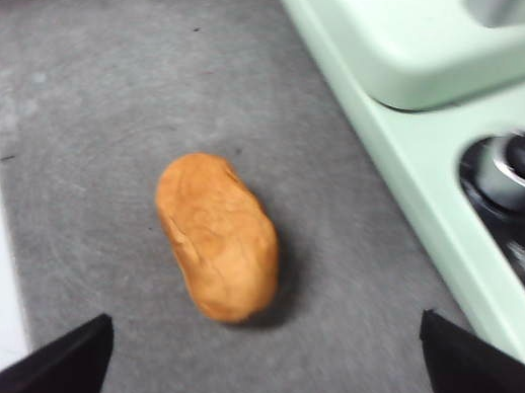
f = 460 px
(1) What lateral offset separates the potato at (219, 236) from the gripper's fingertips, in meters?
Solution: Close to 0.023 meters to the left.
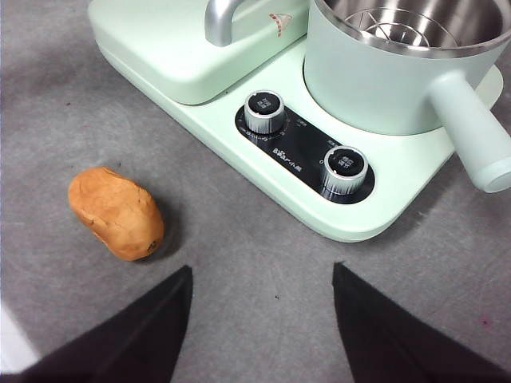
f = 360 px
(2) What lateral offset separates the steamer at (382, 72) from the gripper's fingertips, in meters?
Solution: Close to 0.085 meters to the right.
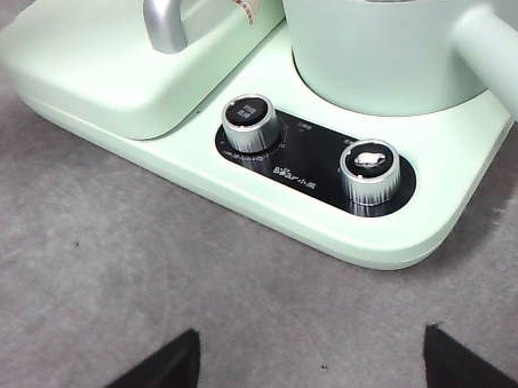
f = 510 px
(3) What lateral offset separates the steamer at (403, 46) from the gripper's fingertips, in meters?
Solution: Close to 0.050 meters to the right.
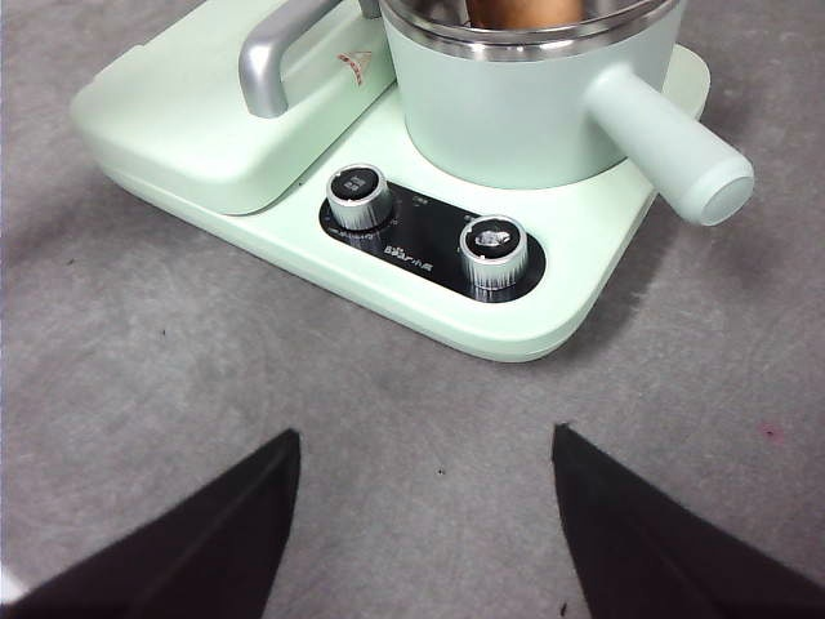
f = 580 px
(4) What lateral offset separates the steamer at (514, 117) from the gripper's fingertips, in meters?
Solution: Close to 0.044 meters to the right.
